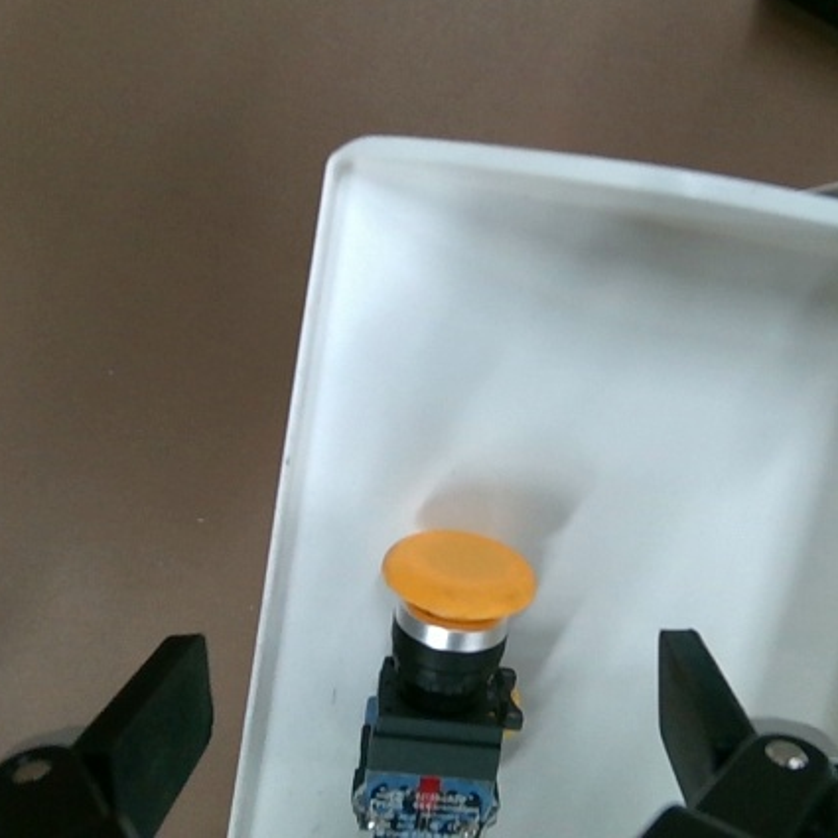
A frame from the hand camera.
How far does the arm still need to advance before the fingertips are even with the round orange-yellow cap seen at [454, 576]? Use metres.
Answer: The axial distance from the jaws to the round orange-yellow cap seen at [454, 576] is 0.021 metres.
